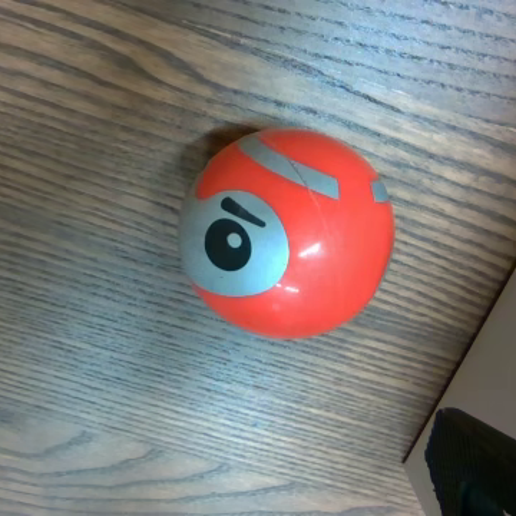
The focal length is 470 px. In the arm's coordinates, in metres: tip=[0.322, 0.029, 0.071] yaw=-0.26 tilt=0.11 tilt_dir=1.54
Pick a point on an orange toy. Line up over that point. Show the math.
Orange toy: at (287, 217)
Spot straight below the gripper: (208, 275)
Offset right in the picture ≈ 0.019 m
Offset up in the picture ≈ 0.037 m
Picture right, in the arm's axes = (cos(yaw), sin(yaw)) = (cos(-0.26), sin(-0.26)) = (0.966, -0.257)
Picture up, in the arm's axes = (-sin(yaw), cos(yaw)) = (0.257, 0.966)
Move = offset right × picture right + offset up × picture up = 0.019 × (0.966, -0.257) + 0.037 × (0.257, 0.966) = (0.028, 0.031) m
Goal = tip + move = (0.322, 0.029) + (0.028, 0.031) = (0.350, 0.060) m
Length of the move = √(0.028² + 0.031²) = 0.042 m
Lined up already (within 0.02 m)? 0.042 ≥ 0.02, so no
